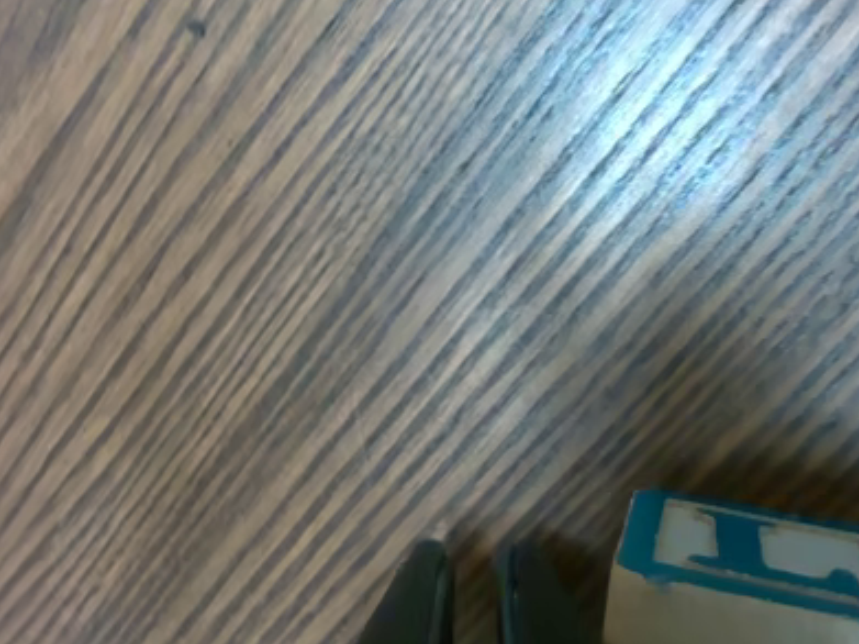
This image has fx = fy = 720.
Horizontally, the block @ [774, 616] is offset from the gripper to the right.
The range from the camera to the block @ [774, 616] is 64mm.
